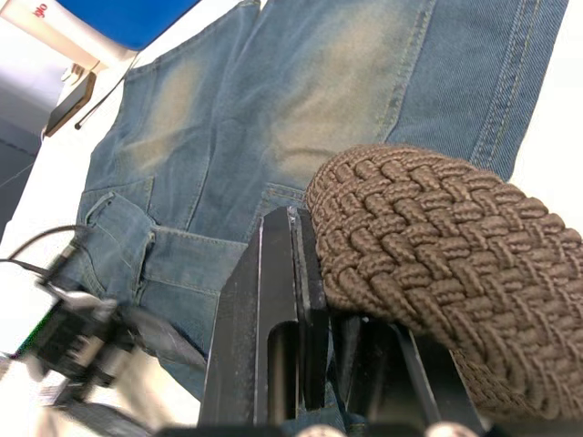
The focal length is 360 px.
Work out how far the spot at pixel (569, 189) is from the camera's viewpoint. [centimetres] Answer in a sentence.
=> Along the camera's viewing axis, the spot at pixel (569, 189) is 17.5 centimeters out.
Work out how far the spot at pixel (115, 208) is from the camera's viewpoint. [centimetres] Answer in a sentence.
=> Along the camera's viewing axis, the spot at pixel (115, 208) is 43.1 centimeters out.
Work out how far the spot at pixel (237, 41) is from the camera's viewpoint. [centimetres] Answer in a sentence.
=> Along the camera's viewing axis, the spot at pixel (237, 41) is 40.6 centimeters out.
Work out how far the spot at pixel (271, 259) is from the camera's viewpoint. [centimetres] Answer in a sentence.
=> Along the camera's viewing axis, the spot at pixel (271, 259) is 6.7 centimeters out.
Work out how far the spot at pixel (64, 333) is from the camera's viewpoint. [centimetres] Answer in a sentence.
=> Along the camera's viewing axis, the spot at pixel (64, 333) is 24.1 centimeters out.
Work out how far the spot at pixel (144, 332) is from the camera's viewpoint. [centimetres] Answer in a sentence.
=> Along the camera's viewing axis, the spot at pixel (144, 332) is 27.4 centimeters out.
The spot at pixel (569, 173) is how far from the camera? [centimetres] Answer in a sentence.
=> The spot at pixel (569, 173) sits 17.7 centimeters from the camera.
